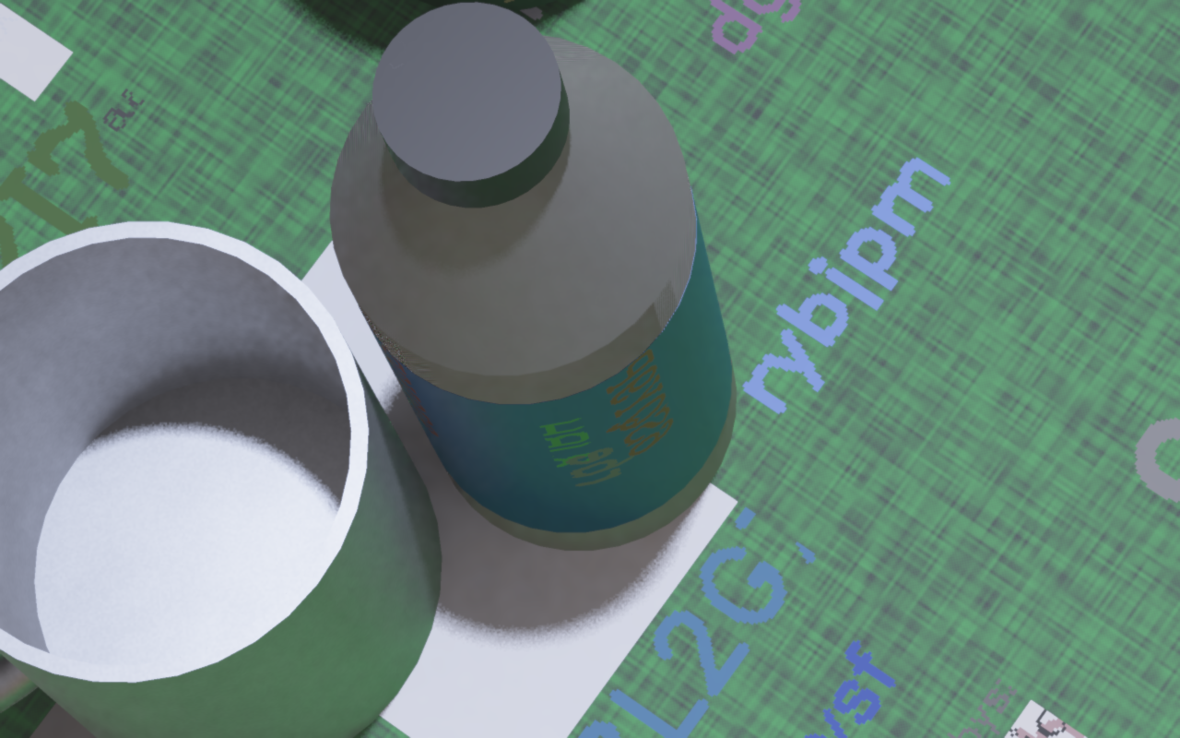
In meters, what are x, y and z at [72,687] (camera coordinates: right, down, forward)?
(-0.092, 0.056, 0.694)

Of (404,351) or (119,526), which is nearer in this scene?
(404,351)

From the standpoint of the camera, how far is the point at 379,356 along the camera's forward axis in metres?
0.793

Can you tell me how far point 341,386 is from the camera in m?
0.758

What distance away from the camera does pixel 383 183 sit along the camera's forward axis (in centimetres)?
64.5

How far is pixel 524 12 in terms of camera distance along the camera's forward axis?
811 millimetres

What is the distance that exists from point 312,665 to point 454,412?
2.29 inches

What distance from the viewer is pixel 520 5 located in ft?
2.632

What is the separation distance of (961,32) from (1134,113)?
39 mm

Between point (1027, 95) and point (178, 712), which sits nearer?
point (178, 712)

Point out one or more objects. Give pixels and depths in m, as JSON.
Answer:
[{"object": "bottle", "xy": [536, 278], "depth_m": 0.644}]

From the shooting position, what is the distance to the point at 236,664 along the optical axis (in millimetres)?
688

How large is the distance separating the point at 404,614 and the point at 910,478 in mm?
105

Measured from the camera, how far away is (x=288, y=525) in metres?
0.781

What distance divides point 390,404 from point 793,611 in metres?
0.092

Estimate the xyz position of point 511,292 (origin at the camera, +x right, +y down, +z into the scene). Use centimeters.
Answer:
(-1.3, -1.3, 64.5)

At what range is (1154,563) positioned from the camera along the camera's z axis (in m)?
0.765
